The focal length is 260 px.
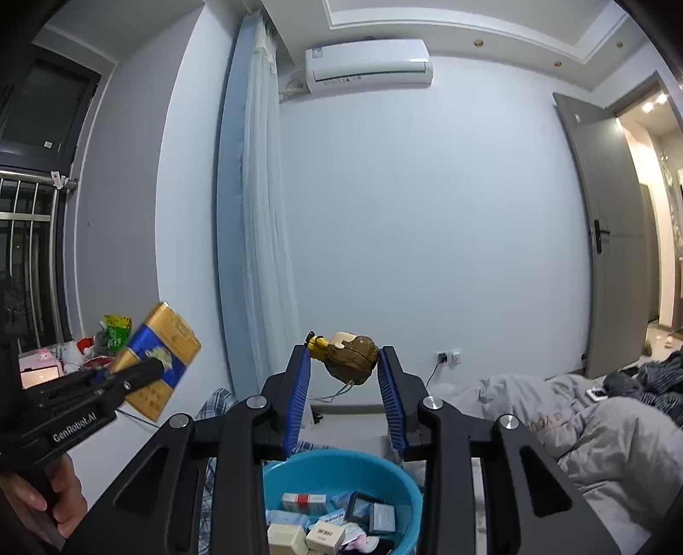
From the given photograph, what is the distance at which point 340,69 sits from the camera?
1219mm

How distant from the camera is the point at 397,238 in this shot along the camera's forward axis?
1435 mm

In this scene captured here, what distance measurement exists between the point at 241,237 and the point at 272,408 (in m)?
0.957

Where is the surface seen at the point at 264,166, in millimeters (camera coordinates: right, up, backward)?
(-317, 494, -986)

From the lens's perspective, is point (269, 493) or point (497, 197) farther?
point (497, 197)

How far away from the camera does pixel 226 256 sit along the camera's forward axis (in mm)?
948

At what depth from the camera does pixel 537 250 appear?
1291 mm

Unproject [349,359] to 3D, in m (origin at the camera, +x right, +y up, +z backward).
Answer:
(0.004, -0.034, -0.116)

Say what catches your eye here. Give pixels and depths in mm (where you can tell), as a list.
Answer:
- rumpled grey duvet (597, 431)
- basin (408, 486): 364 mm
- phone (597, 394)

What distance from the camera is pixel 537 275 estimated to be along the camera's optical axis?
130.3 cm

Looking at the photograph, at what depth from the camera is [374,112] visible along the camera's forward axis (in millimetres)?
1385

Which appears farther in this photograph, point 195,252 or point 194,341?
point 195,252

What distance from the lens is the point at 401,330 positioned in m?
1.473

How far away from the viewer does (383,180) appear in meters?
1.418

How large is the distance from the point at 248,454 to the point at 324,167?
1.597 metres

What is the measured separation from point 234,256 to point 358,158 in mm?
956

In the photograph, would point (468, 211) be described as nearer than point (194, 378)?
No

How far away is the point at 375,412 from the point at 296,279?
97.1cm
